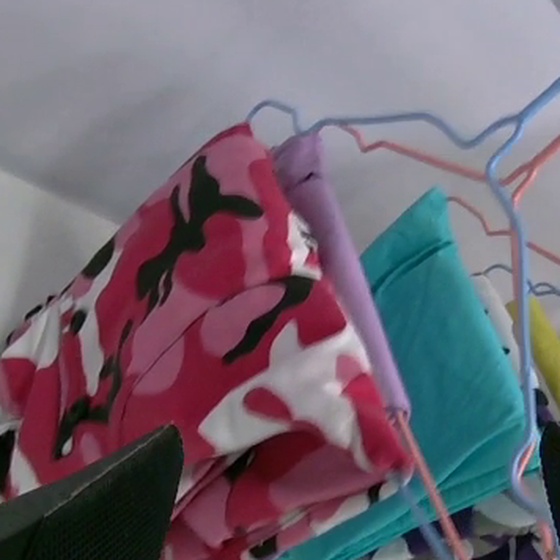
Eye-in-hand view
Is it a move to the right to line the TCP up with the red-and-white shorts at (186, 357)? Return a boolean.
False
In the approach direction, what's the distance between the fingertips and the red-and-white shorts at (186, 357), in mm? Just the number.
144
